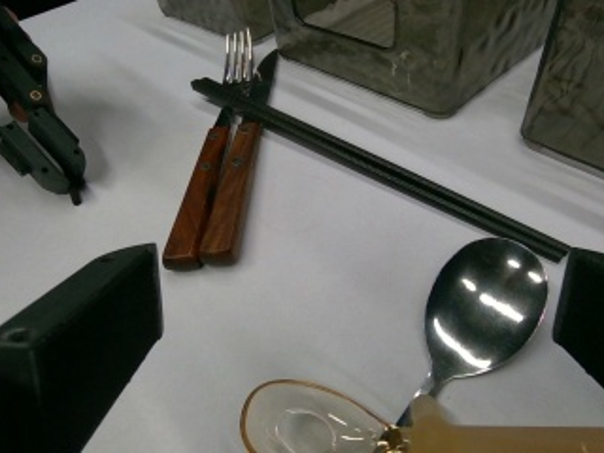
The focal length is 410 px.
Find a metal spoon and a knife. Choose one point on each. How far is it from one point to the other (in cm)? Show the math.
Metal spoon: pixel (486, 306), depth ~ 13.8 cm
Knife: pixel (221, 240), depth ~ 17.5 cm
Difference in the image plane ~ 10.0 cm
Depth difference = 17.5 - 13.8 = 3.7 cm
Straight-line distance = sqrt(difference in the image plane**2 + depth difference**2) = sqrt(10.0**2 + 3.7**2) = 10.7 cm
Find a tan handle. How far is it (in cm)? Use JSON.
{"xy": [180, 253], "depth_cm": 17.4}
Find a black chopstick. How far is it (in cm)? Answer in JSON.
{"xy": [304, 134], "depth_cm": 22.5}
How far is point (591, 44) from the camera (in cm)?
15.6
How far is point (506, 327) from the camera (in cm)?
13.5
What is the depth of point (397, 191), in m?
0.196
